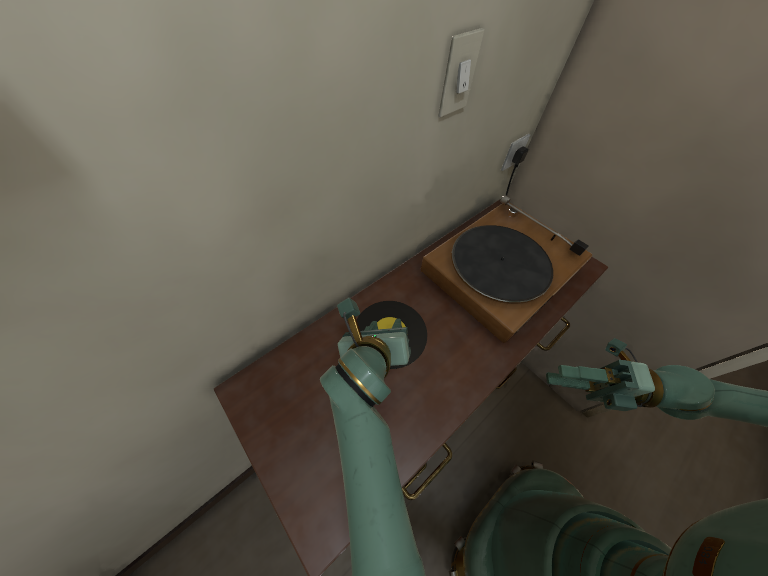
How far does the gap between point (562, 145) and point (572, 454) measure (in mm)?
1232

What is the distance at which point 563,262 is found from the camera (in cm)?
73.7

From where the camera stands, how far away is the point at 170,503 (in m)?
0.86

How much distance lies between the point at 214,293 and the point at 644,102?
96.2cm

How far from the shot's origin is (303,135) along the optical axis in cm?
38.2

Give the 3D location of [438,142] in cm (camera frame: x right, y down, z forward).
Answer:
(11.0, -29.4, 58.0)

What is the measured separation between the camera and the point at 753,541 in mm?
350

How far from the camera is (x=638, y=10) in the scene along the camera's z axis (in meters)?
0.57

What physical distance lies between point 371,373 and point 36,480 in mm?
599

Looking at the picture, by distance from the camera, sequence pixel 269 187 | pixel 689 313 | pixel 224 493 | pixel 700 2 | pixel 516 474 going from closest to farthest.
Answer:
1. pixel 269 187
2. pixel 700 2
3. pixel 689 313
4. pixel 516 474
5. pixel 224 493

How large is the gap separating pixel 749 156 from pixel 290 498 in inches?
42.43

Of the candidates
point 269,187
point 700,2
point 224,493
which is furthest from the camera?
point 224,493

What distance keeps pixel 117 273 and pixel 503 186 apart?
3.276 ft

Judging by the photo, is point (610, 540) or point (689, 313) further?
point (689, 313)

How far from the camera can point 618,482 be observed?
1180 millimetres

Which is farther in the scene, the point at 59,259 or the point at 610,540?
the point at 610,540

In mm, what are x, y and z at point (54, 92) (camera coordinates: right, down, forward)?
(-258, -153, 225)

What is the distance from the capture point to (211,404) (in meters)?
0.66

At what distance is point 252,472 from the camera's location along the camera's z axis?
1.15 meters

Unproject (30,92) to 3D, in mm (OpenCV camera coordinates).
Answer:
(-268, -148, 218)

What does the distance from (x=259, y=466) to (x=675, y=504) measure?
1.61 m

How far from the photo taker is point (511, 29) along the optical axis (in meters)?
0.51

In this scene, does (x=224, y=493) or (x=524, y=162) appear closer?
(x=524, y=162)
